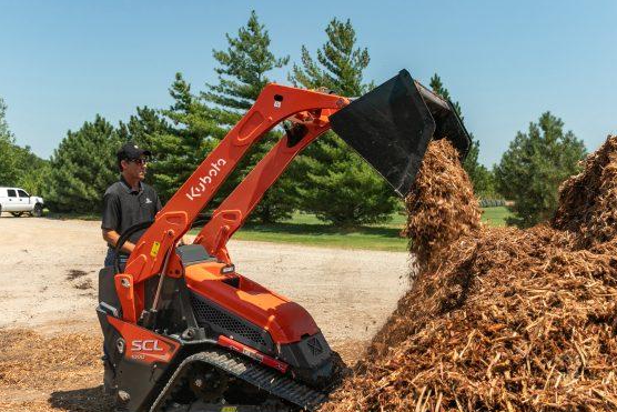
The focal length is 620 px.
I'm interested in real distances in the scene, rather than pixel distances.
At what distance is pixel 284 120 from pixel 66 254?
1495 centimetres

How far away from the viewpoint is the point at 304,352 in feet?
15.5

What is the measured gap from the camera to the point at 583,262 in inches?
138

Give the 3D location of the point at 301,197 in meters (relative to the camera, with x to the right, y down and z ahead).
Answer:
(-0.36, -0.44, 31.44)

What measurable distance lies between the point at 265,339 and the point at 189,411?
82 cm

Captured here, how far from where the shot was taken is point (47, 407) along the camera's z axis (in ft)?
18.7

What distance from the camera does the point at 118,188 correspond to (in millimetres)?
5579

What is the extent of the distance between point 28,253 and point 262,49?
62.4 ft

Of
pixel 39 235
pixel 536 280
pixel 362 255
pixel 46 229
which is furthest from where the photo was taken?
pixel 46 229

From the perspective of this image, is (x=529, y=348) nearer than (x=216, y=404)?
Yes

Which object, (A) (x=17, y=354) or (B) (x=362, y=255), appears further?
(B) (x=362, y=255)

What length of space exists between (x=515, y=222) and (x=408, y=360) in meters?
24.4

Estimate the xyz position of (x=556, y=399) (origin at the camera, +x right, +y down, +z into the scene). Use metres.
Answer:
(1.15, 0.89, 2.79)

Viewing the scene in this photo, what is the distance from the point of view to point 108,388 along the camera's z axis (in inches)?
202

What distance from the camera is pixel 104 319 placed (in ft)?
16.9

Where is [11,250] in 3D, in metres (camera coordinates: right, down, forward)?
(-8.96, 1.35, 19.10)

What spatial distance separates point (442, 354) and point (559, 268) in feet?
3.18

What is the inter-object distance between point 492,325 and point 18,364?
5.77 metres

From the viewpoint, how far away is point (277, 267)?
1500cm

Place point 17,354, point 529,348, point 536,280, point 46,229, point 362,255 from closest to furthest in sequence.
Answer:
point 529,348 → point 536,280 → point 17,354 → point 362,255 → point 46,229

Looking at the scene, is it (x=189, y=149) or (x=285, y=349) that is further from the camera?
(x=189, y=149)

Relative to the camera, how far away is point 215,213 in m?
5.22

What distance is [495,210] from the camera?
65.3m
